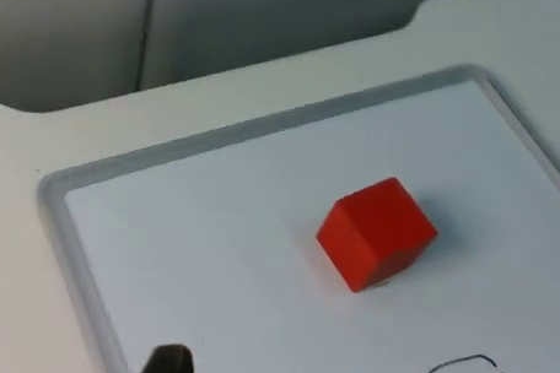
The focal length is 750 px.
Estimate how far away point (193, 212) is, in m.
0.520
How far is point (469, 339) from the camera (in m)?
0.502
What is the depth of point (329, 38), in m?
0.740
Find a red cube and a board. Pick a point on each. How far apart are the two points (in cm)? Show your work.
Red cube: pixel (375, 231), depth ≈ 47.5 cm
Board: pixel (478, 358), depth ≈ 49.5 cm
Difference across the image ≈ 11.0 cm
Depth difference = 49.5 - 47.5 = 2.0 cm
Distance = √(difference across the image² + depth difference²) = √(11.0² + 2.0²) = 11.2 cm
